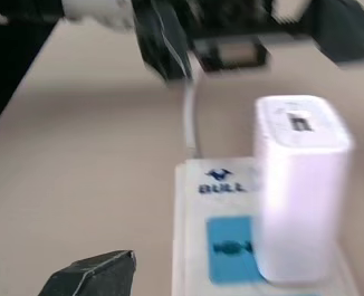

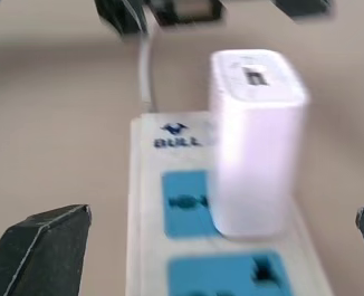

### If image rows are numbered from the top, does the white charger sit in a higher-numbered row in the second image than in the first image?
no

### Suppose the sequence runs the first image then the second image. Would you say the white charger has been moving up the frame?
yes

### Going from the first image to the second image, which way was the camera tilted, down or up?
down

